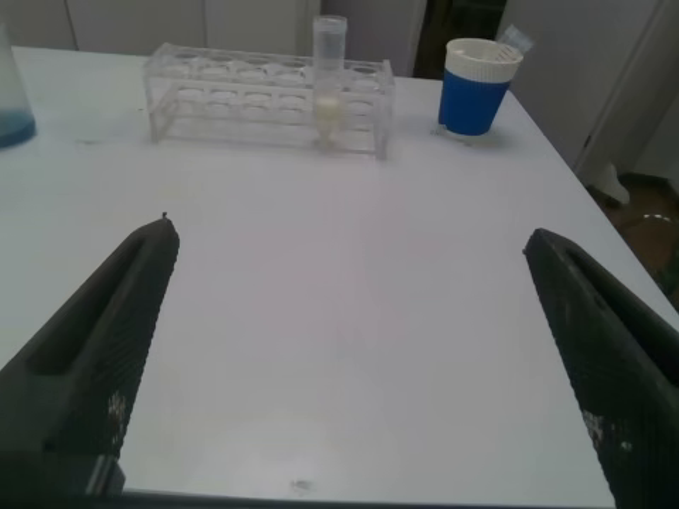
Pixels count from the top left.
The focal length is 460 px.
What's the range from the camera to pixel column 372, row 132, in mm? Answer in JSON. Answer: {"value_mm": 506}
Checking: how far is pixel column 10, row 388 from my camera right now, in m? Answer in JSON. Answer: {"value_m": 0.07}
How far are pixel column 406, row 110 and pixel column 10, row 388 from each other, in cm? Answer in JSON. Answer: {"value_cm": 56}
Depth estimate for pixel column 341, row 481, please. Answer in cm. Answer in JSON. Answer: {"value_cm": 22}
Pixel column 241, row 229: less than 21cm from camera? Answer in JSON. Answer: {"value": false}
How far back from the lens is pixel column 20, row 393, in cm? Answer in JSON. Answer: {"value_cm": 6}
